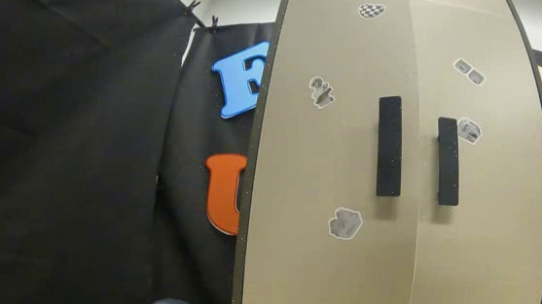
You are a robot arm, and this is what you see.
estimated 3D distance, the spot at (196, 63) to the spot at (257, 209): 988 millimeters
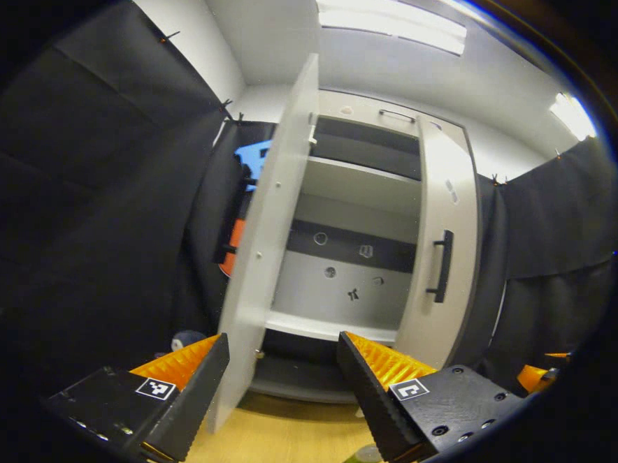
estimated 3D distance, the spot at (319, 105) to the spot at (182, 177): 661 millimeters
